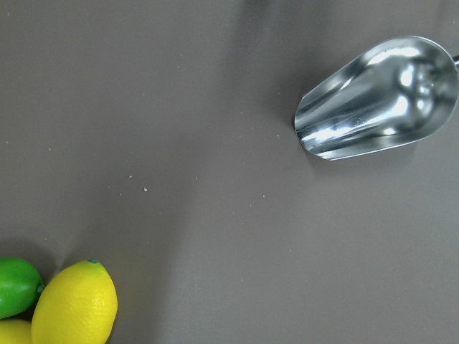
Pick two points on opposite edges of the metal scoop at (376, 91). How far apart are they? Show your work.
Real size ≈ 9.5 cm
Endpoints: (360, 55), (400, 146)
Apparent size = √((400 - 360)² + (146 - 55)²) = 99 px
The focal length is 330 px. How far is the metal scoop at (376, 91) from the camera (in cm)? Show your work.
Depth = focal length · real size / apparent size = 330 · 9.5 / 99 = 31.7 cm
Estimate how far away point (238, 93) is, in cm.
33.8
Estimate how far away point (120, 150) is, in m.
0.332
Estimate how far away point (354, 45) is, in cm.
34.6
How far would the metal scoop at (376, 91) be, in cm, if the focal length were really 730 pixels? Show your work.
Depth = focal length · real size / apparent size = 730 · 9.5 / 99 = 70.1 cm
